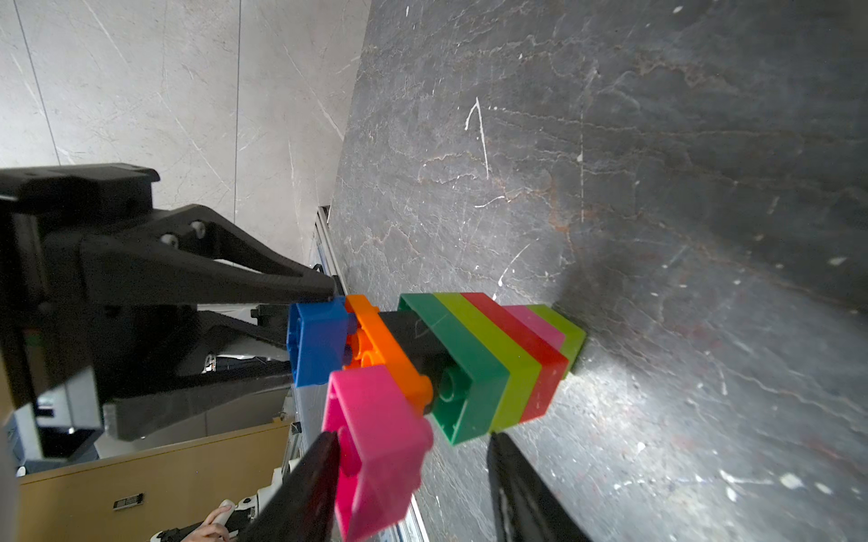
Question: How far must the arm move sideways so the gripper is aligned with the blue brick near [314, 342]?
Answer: left: 4.5 centimeters

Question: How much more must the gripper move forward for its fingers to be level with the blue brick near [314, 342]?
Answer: 3.9 centimeters

